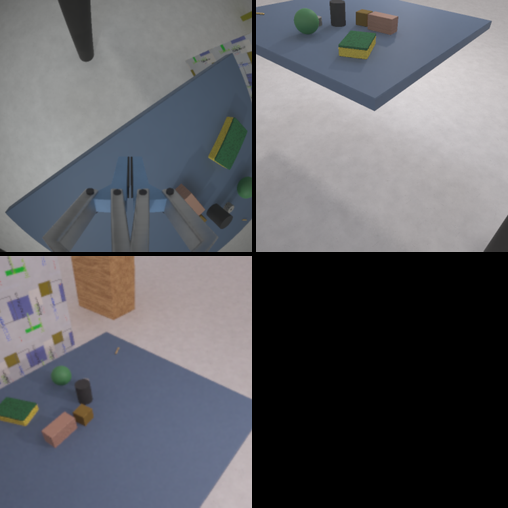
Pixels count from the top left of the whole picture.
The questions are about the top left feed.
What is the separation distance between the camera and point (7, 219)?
2.725ft

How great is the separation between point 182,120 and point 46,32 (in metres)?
0.96

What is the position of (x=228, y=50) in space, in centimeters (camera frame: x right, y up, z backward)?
(49.1, 36.4, -54.3)

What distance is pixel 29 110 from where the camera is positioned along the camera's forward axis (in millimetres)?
788

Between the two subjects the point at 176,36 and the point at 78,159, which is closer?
the point at 78,159

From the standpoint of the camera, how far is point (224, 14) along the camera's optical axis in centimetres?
92.2

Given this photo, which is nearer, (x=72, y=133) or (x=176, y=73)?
(x=72, y=133)

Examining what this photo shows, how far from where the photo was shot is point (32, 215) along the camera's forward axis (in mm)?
254

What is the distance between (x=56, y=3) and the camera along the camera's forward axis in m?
0.71

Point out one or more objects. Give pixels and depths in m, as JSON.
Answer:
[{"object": "sponge", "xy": [228, 143], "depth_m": 0.281}, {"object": "gear", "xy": [228, 207], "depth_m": 0.331}, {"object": "cylinder", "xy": [219, 216], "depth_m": 0.291}, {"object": "block", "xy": [190, 199], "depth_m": 0.261}, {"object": "ball", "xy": [246, 187], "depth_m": 0.297}]

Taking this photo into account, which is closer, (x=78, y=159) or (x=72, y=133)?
(x=78, y=159)

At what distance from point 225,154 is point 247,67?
52.2 cm

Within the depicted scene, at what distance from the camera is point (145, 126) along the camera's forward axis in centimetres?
27.1

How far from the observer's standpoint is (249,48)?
0.43m

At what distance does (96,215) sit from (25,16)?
3.939 feet

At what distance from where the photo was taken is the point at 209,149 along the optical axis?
1.000 feet

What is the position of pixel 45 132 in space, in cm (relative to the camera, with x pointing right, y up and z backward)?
(-48.6, -3.7, -82.3)

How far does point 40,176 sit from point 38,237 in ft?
2.23
